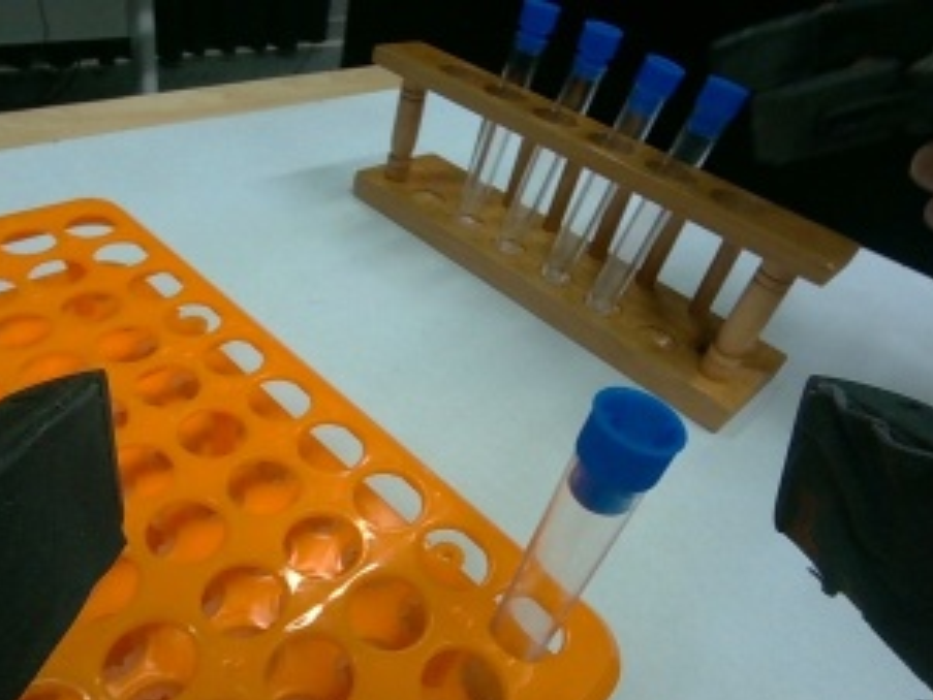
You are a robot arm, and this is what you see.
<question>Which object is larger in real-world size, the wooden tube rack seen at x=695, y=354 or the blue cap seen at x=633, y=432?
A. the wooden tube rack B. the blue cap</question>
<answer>A</answer>
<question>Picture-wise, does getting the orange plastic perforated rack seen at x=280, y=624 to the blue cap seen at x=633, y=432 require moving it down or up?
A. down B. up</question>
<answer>B</answer>
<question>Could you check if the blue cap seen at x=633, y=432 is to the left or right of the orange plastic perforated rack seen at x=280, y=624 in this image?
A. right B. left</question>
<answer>A</answer>
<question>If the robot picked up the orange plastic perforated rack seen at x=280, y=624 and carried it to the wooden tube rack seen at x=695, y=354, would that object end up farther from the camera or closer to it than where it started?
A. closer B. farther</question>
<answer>B</answer>
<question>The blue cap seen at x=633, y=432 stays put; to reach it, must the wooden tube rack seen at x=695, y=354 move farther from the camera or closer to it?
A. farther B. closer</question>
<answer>B</answer>
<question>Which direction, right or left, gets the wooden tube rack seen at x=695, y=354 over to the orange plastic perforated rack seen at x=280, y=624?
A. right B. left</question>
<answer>B</answer>
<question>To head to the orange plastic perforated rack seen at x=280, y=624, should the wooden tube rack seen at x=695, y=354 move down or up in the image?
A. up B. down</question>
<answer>B</answer>
